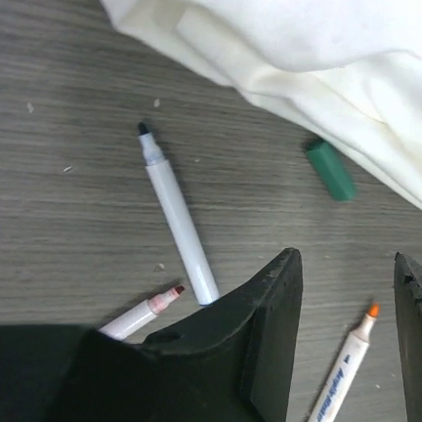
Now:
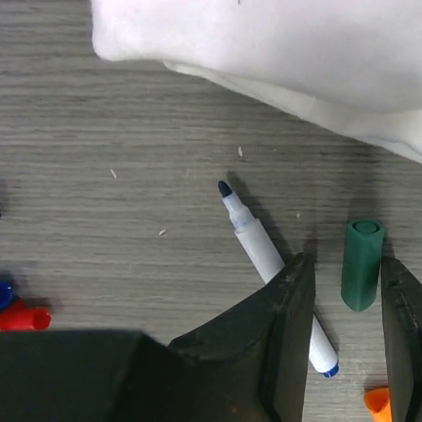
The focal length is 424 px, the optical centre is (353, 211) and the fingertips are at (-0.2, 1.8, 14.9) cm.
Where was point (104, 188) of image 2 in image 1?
[14, 120]
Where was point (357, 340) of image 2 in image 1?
[234, 278]
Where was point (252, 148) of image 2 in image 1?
[167, 102]
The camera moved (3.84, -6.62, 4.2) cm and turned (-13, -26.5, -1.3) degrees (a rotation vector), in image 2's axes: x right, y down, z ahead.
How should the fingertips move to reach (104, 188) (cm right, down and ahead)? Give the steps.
Same point in image 1: (14, 120)
Lens distortion: small
Without the rotation = (14, 120) rotated by (13, 26.5, 1.3) degrees = (253, 38)
Parallax in y = 38 - 188 = -150 px
Pixels from centre = 38 - 211 = -173 px
Depth = (focal length * move down - pixels from centre * move ahead) / parallax = (424 * (-6.62) - (-173) * 4.2) / (-150) = (-2806.88 - (-726.6)) / (-150) = -2080.28 / (-150) = 13.9 cm
Right of the camera = (x - centre x) * depth / focal length = (104 - 353) * 13.9 / 424 = -8.2 cm
Down from the camera = (y - centre y) * depth / focal length = (188 - 211) * 13.9 / 424 = -0.8 cm
From the fingertips = (right, down, depth) - fingertips = (-8.2, -0.8, 13.9) - (-0.2, 1.8, 14.9) = (-8.0, -2.6, -1.0) cm
Would the fingertips close on that exact spot? no
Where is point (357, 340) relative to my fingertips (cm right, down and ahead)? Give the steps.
Same point in image 1: (234, 278)
Lens distortion: small
Without the rotation = (234, 278) rotated by (13, 26.5, 1.3) degrees = (435, 179)
Parallax in y = 179 - 340 = -161 px
Pixels from centre = 179 - 211 = -32 px
Depth = (focal length * move down - pixels from centre * move ahead) / parallax = (424 * (-6.62) - (-32) * 4.2) / (-161) = (-2806.88 - (-134.4)) / (-161) = -2672.48 / (-161) = 16.6 cm
Right of the camera = (x - centre x) * depth / focal length = (357 - 353) * 16.6 / 424 = 0.2 cm
Down from the camera = (y - centre y) * depth / focal length = (340 - 211) * 16.6 / 424 = 5.1 cm
From the fingertips = (right, down, depth) - fingertips = (0.2, 5.1, 16.6) - (-0.2, 1.8, 14.9) = (0.4, 3.3, 1.7) cm
Would the fingertips close on that exact spot? no
